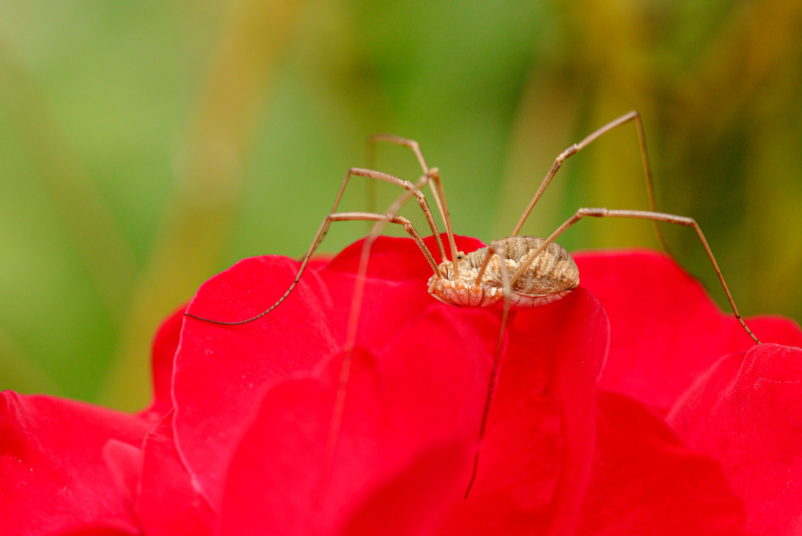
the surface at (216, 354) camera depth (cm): 3
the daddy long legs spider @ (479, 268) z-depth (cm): 5
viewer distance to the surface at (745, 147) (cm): 5
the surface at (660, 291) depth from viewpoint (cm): 4
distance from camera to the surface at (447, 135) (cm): 6
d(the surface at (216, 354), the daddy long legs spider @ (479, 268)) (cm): 2
